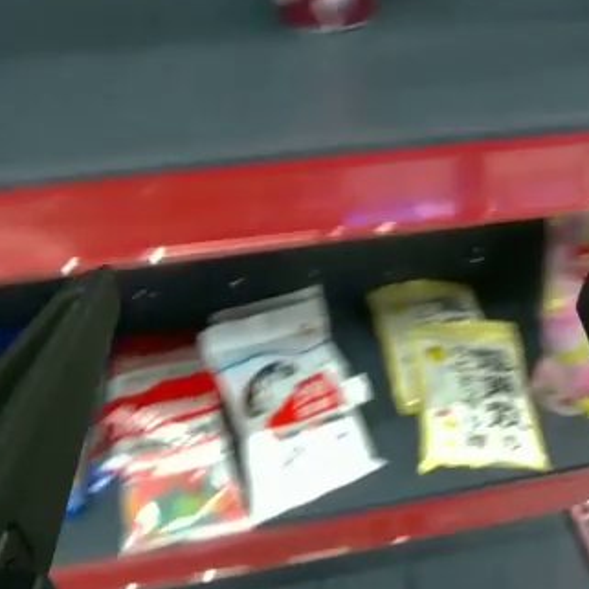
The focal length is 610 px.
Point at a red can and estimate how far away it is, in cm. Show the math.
Position in the image: (342, 6)
Edge pixels: (276, 3), (373, 3)
Apparent size = 373 - 276 = 97 px
Actual size: about 6.4 cm
Distance from the camera = focal length * actual size / apparent size = 610 * 6.4 / 97 = 40.2 cm
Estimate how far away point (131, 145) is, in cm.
29.8
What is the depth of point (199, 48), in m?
0.38
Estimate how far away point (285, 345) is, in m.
0.67
